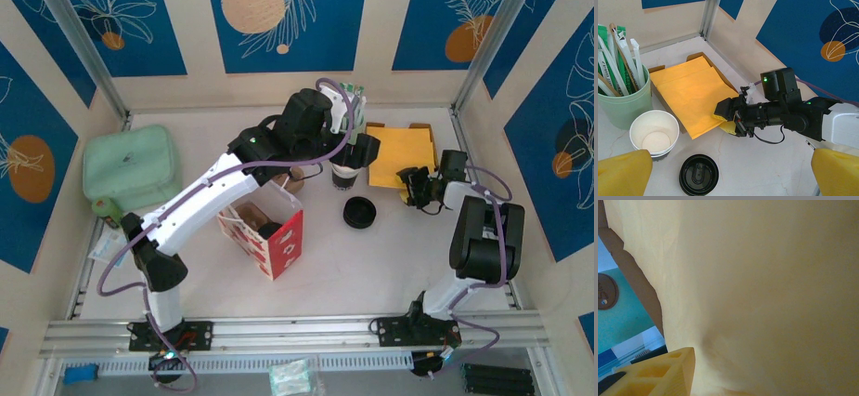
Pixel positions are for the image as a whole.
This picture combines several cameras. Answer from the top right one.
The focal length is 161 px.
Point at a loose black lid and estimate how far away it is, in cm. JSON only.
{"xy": [698, 175], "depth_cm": 38.0}
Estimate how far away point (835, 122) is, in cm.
25.1
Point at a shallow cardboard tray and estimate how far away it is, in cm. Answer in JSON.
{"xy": [659, 68], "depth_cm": 49.2}
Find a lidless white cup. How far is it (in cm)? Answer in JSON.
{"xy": [654, 130], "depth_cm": 38.0}
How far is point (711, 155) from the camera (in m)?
0.444
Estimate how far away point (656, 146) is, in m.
0.372
